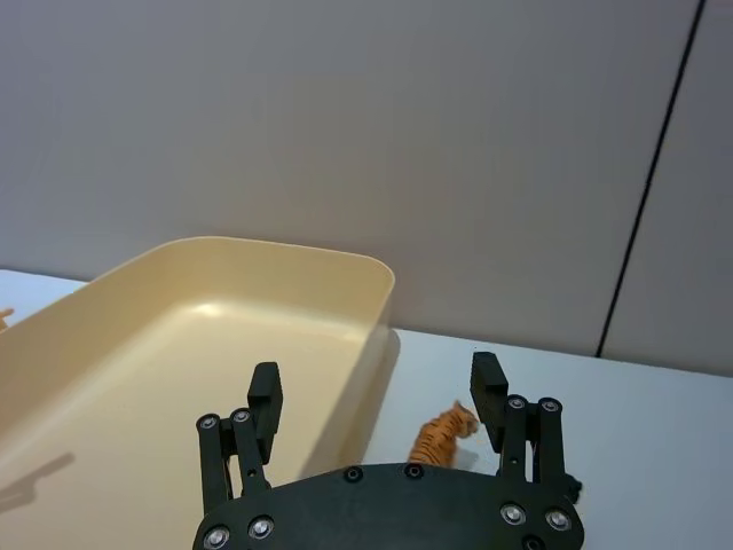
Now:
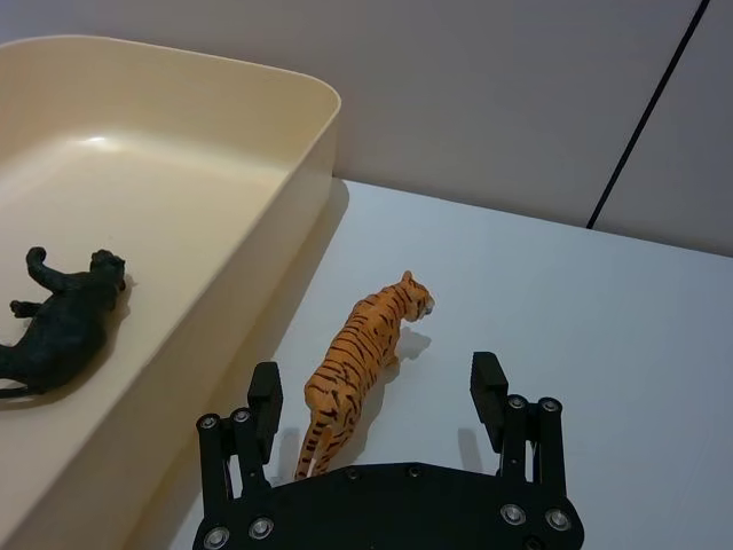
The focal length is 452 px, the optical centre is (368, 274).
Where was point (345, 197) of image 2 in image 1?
[397, 342]
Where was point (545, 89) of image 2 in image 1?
[544, 257]
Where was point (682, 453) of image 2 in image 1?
[700, 545]
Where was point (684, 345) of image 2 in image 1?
[690, 453]
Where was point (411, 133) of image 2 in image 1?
[446, 291]
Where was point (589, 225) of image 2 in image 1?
[597, 354]
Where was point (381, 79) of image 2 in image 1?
[421, 255]
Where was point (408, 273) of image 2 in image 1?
[457, 401]
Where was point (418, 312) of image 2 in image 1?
[468, 431]
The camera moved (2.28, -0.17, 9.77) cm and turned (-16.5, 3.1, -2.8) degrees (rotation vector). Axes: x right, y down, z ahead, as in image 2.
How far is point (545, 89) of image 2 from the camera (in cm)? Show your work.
Same point in image 1: (544, 257)
Lens distortion: small
Corrected for the turn = (544, 257) rotated by (16.5, -3.1, 2.8) degrees = (528, 132)
Parallax in y = 132 - 89 = 43 px
Pixels from centre = 132 - 274 = -142 px
Depth = (focal length * move down - pixels from centre * move ahead) / parallax = (452 * (-0.17) - (-142) * 9.77) / 43 = (-76.84 - (-1387.34)) / 43 = 1310.5 / 43 = 30.5 cm
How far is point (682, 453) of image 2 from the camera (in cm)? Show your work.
Same point in image 1: (700, 545)
Lens distortion: small
Corrected for the turn = (700, 545) rotated by (16.5, -3.1, 2.8) degrees = (620, 397)
Parallax in x = 620 - 682 = -62 px
Pixels from centre = 620 - 368 = 252 px
Depth = (focal length * move right - pixels from centre * move ahead) / parallax = (452 * 2.28 - 252 * 9.77) / (-62) = (1030.56 - 2462.04) / (-62) = -1431.48 / (-62) = 23.1 cm
